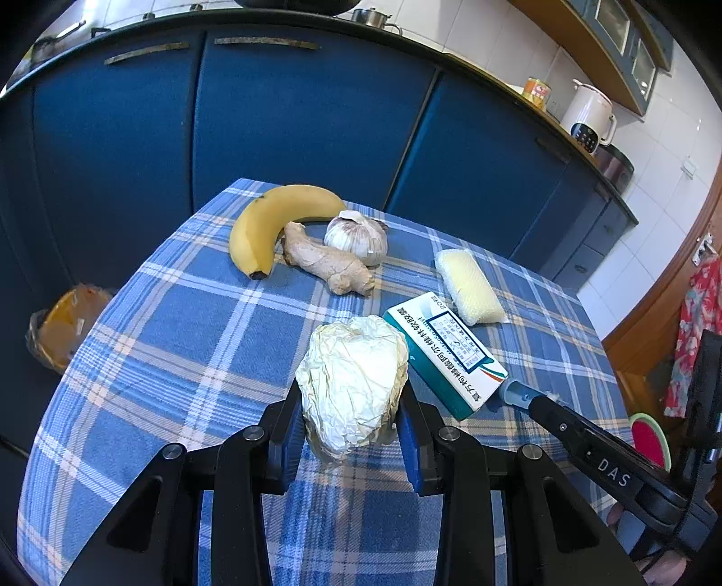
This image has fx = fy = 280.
Input: So how far away from us is the crumpled paper wad at (354, 386) in this picture (centimeters)?
Output: Approximately 9.7 cm
Input: How far is the surface at (515, 205) located from the crumpled paper wad at (354, 386) (centimeters)?
Output: Approximately 71.7 cm
Input: Could you estimate how far the surface at (483, 194) is from the camera (centimeters)?
Output: Approximately 55.9 cm
Input: So is the surface at (523, 177) further from the camera than 34 cm, would you say? Reply YES or NO.
Output: YES
Input: Is the camera more than 20 cm away from the surface at (220, 333)? Reply YES or NO.
Output: NO
Input: nearer the camera? the surface at (185, 293) or the surface at (515, 205)
Output: The surface at (185, 293)
Input: Depth check: which is nearer the camera, the surface at (138, 445) or the surface at (232, 179)?
Output: The surface at (138, 445)
